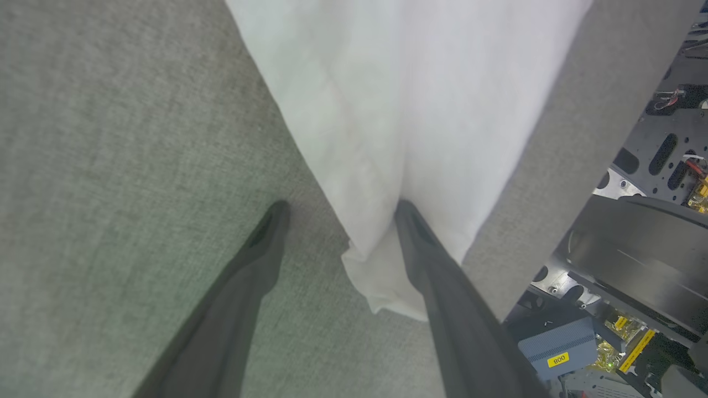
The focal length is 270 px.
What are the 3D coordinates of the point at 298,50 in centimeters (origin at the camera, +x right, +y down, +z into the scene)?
(-1.5, -3.9, 7.6)

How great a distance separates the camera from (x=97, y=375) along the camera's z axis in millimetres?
96

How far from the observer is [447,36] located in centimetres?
8.2

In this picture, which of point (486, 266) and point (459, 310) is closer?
point (459, 310)

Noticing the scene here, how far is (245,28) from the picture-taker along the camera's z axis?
72mm

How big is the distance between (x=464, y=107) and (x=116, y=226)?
117 mm

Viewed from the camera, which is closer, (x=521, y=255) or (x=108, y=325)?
(x=108, y=325)

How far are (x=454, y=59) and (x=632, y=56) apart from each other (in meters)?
0.08

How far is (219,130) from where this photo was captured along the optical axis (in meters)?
0.08

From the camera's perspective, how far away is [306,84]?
0.08 meters

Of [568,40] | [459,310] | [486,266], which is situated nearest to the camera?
[459,310]

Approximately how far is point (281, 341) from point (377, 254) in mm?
52

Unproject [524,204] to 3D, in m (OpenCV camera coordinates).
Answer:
(0.070, 0.006, 0.109)

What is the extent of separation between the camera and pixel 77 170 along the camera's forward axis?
0.07 meters

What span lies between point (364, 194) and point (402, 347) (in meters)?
0.08

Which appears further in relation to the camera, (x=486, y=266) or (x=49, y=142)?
(x=486, y=266)

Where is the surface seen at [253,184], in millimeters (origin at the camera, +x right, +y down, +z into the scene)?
(-31, -2, 85)

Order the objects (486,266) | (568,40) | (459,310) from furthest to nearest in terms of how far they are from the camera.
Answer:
(486,266), (568,40), (459,310)

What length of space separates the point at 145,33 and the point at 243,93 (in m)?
0.03

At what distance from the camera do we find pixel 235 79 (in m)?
0.07

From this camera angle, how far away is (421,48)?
8.2 centimetres

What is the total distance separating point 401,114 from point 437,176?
2.6 centimetres

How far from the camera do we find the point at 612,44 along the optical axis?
0.308ft
